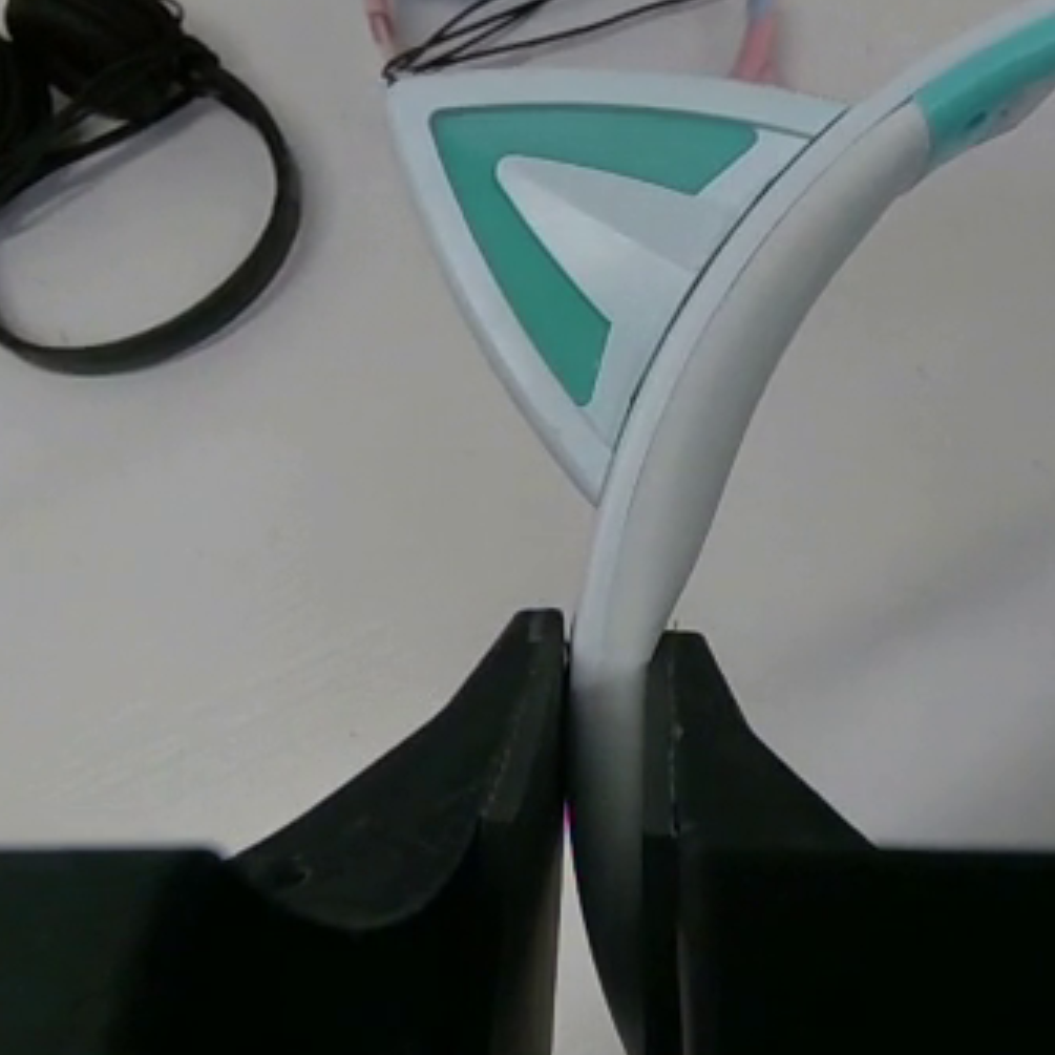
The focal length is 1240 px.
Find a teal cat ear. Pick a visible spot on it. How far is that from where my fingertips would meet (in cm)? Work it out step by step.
Where the fingertips would meet: at (613, 647), depth ≈ 14.9 cm
Teal cat ear: at (584, 196), depth ≈ 12.9 cm
Ahead = object depth - fingertip depth = 12.9 - 14.9 = -2.0 cm
Right of the fingertips ≈ -0.2 cm
Down from the fingertips ≈ -4.9 cm
Distance = √(ahead² + right² + down²) = √((-2.0)² + (-0.2)² + (-4.9)²) = 5.3 cm
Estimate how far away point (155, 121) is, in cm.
54.1
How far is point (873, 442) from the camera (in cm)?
51.4
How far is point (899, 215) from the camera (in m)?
0.547
